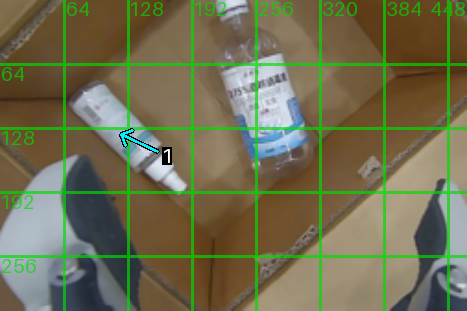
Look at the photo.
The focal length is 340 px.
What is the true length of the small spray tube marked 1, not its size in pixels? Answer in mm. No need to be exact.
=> 141 millimetres.
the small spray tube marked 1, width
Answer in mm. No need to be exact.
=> 38 millimetres.
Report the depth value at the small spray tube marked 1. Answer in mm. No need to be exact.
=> 326 millimetres.
